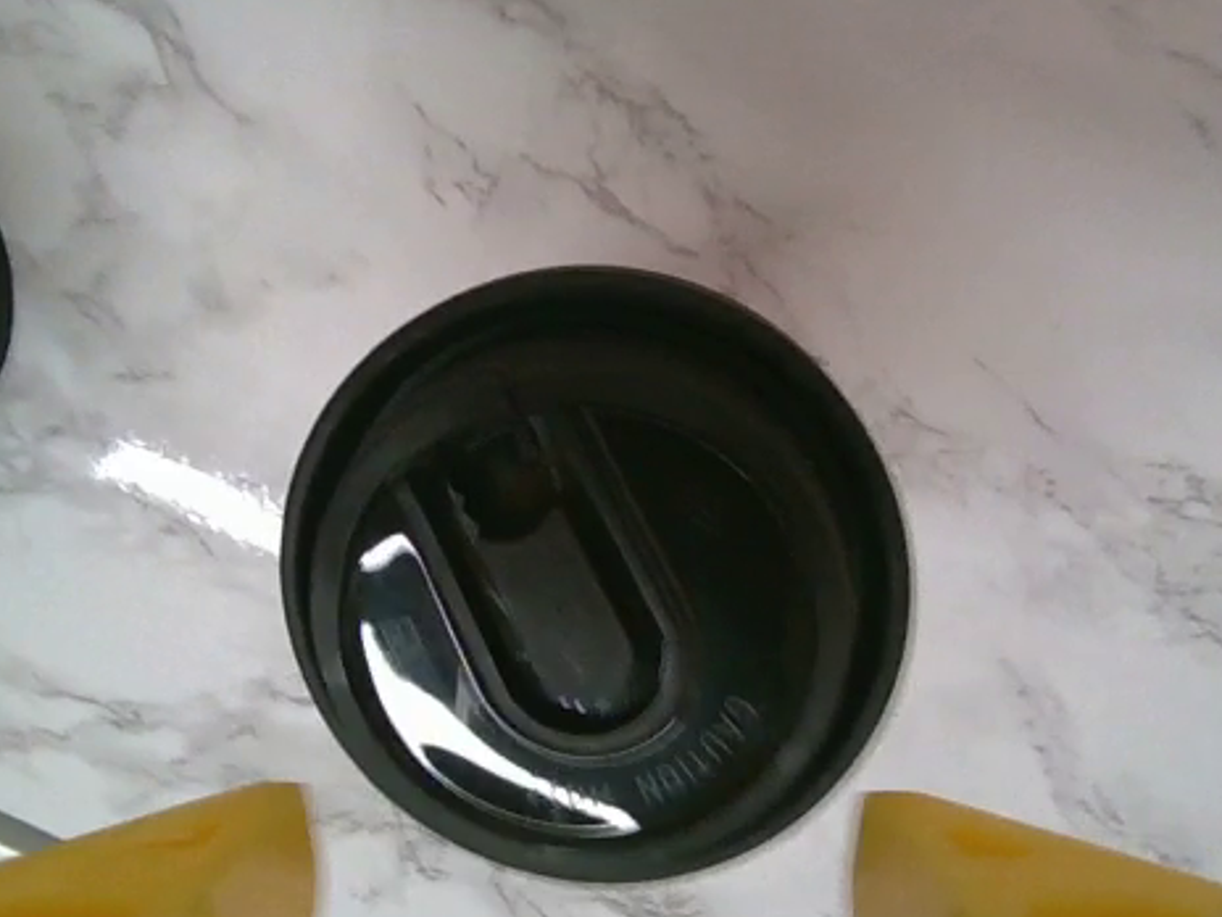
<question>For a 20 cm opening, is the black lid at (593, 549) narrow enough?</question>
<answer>Yes</answer>
